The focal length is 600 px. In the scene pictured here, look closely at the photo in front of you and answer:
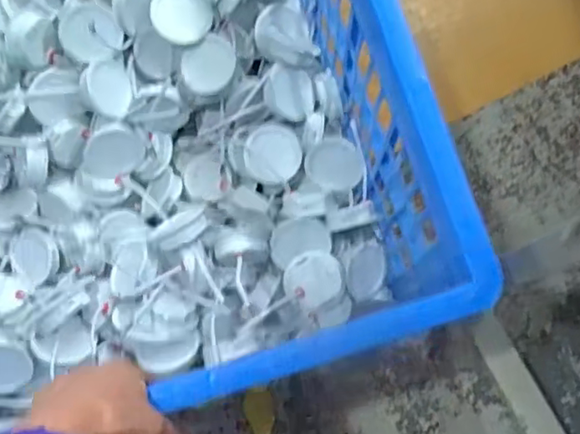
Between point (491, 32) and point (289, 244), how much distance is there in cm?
53.7

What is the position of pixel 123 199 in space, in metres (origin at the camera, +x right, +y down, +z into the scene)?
(-0.214, -0.022, 0.771)

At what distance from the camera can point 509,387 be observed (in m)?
0.725

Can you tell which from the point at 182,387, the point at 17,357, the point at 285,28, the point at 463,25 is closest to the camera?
the point at 182,387

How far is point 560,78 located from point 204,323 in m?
0.657

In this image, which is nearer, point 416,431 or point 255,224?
point 255,224

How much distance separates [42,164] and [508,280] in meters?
0.653

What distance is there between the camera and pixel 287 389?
0.849 meters

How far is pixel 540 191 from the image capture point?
89.6 centimetres

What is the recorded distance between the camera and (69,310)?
689mm

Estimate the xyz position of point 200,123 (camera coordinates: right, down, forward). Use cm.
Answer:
(-11.8, -12.2, 78.9)

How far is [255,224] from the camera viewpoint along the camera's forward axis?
74.2 cm

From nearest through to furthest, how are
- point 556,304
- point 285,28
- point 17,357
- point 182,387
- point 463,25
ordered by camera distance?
point 182,387 < point 17,357 < point 285,28 < point 556,304 < point 463,25

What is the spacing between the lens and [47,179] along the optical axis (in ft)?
2.417

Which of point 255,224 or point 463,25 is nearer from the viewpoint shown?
point 255,224

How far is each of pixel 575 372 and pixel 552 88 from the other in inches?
16.69

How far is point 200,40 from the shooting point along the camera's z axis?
72.0 cm

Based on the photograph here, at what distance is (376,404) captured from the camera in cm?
84.1

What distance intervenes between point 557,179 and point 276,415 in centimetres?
54.0

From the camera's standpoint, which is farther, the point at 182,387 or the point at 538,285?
the point at 538,285

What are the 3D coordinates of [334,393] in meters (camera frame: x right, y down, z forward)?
(0.063, 0.249, 0.846)

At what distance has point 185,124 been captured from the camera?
80.5 cm

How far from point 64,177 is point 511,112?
65.4 centimetres
